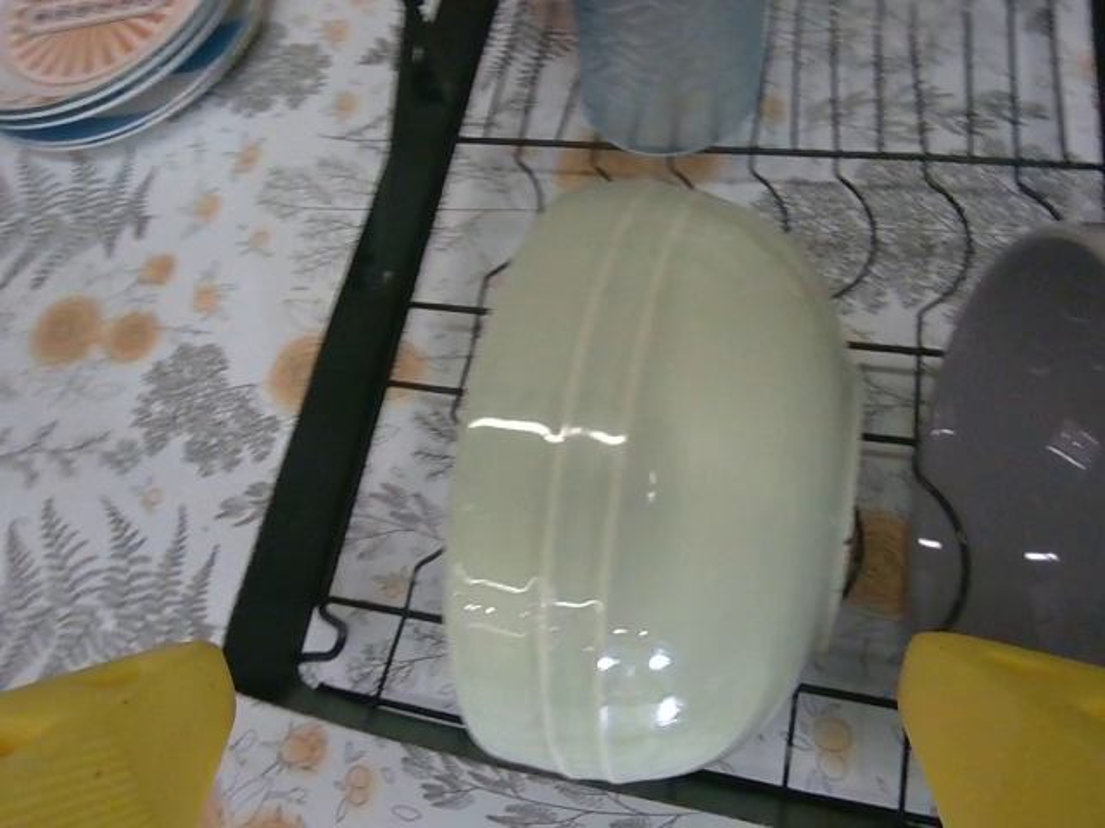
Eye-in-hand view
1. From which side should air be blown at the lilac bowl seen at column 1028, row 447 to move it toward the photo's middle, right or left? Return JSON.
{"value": "right"}
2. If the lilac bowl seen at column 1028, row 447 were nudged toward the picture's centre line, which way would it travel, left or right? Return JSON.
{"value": "left"}
